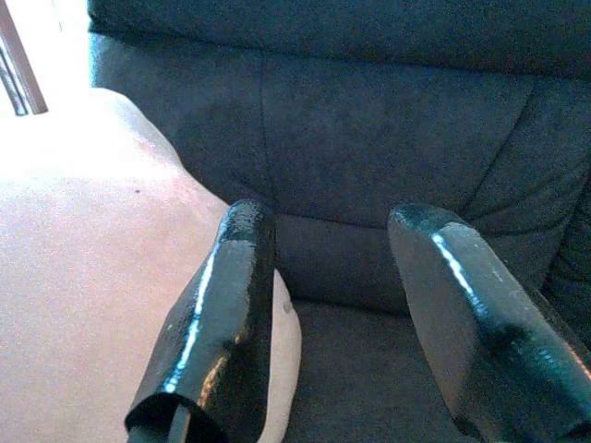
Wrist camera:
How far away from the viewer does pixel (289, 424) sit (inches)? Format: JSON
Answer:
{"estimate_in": 13.8}
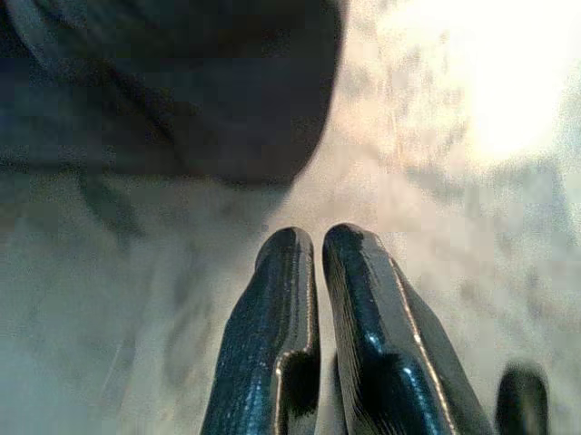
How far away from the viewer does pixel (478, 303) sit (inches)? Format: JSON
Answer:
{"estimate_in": 24.2}
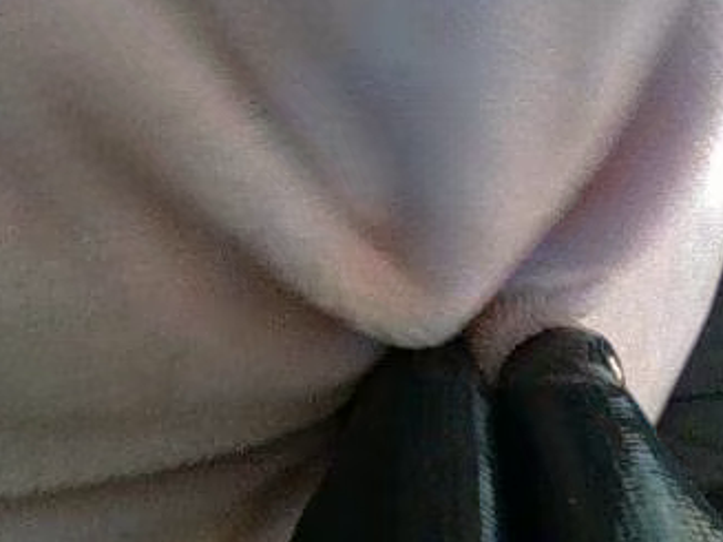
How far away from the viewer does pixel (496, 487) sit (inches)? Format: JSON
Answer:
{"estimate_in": 2.6}
